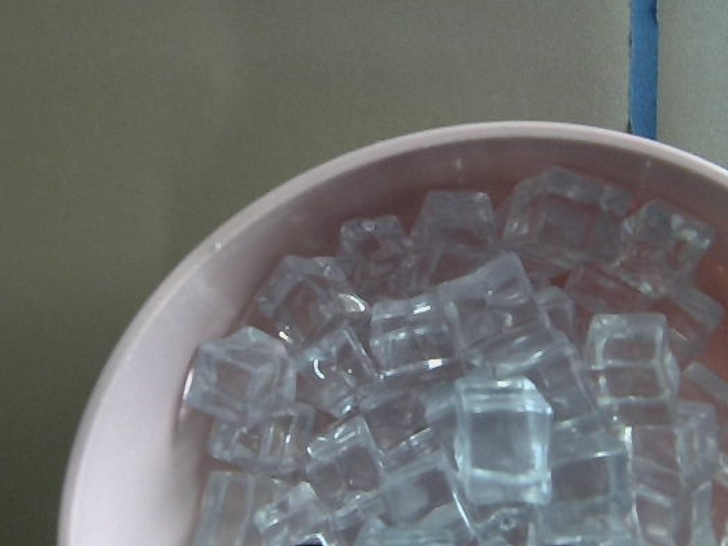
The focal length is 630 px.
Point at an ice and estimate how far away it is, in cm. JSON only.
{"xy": [241, 376], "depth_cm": 18.1}
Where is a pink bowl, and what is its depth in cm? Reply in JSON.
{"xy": [135, 472], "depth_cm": 16.5}
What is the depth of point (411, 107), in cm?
23.2
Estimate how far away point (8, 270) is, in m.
0.237
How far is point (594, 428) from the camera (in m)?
0.171
